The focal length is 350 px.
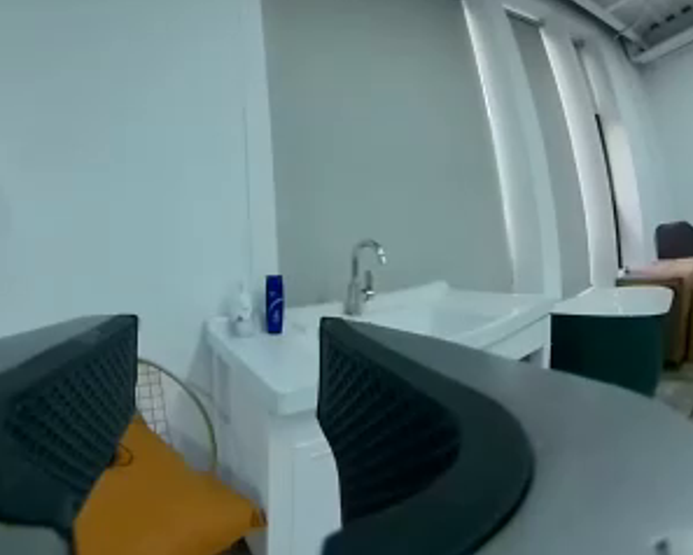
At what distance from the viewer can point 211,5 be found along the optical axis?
0.957 metres

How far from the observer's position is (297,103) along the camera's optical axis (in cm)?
134.2

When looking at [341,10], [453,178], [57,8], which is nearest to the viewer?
[57,8]

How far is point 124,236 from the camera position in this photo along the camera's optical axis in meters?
0.897

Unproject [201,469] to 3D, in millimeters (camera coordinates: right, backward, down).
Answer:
(-396, -1046, 621)

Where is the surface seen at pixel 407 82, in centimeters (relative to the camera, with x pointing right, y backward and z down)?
(36.6, -169.1, -96.4)

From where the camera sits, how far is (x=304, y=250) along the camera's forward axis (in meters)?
1.392

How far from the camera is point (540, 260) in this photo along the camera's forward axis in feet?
6.768

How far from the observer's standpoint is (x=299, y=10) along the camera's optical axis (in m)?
1.330

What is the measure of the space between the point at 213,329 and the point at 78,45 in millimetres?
1030

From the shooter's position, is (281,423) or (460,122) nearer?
(281,423)

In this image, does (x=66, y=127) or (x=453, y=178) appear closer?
(x=66, y=127)

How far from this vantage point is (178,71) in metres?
0.924

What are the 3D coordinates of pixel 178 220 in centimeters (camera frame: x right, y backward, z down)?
(-49.9, -98.0, -15.4)

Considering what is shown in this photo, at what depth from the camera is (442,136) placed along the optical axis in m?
1.826

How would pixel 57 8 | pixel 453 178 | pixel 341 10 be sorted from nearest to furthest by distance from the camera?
pixel 57 8
pixel 341 10
pixel 453 178

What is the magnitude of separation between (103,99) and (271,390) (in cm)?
95.5

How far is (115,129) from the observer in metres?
0.838

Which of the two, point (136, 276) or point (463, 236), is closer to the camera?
point (136, 276)

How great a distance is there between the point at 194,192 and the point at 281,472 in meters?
0.787

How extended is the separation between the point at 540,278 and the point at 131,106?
86.72 inches

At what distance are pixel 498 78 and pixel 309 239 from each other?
1.633m

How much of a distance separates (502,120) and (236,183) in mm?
1761
